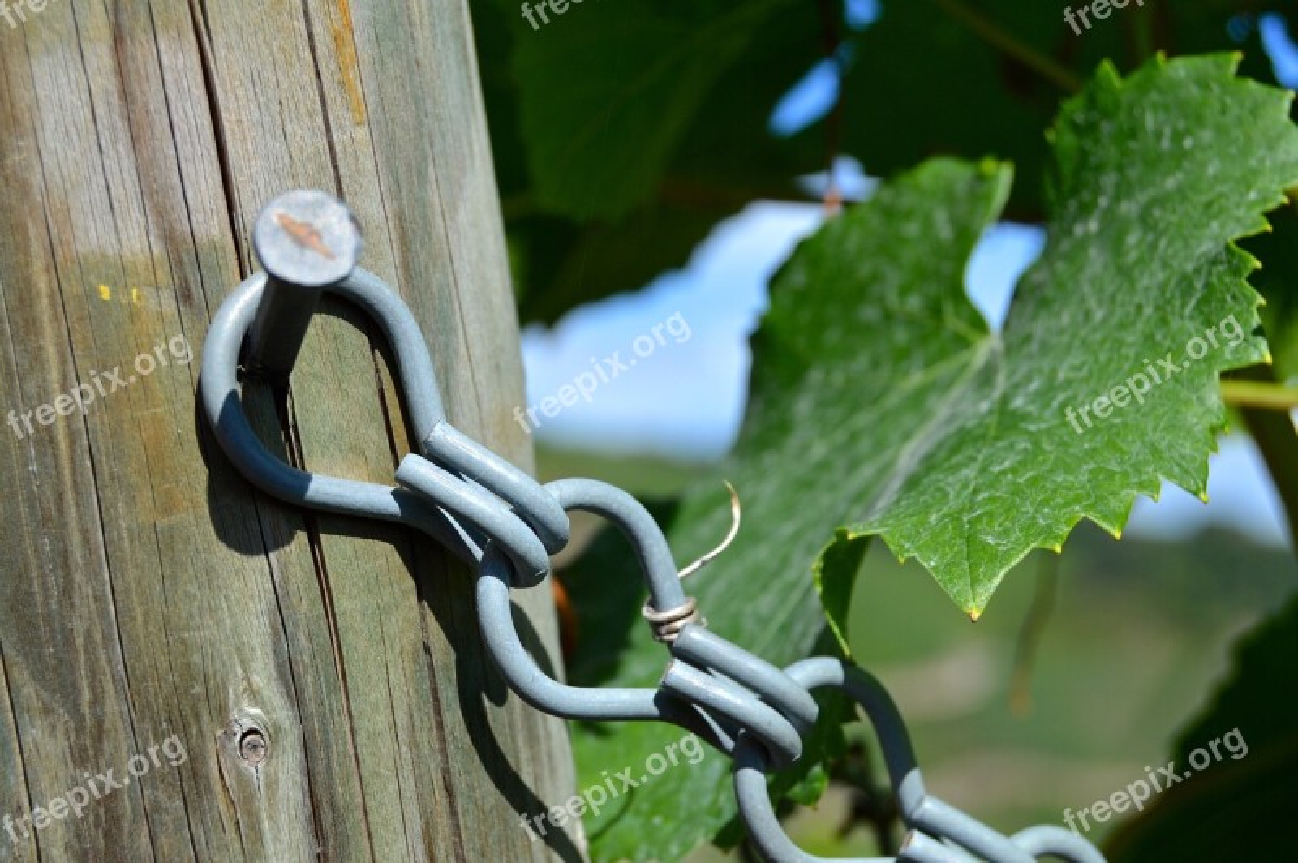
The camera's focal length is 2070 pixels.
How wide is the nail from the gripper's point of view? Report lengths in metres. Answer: 0.010 m
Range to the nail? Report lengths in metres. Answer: 0.236 m
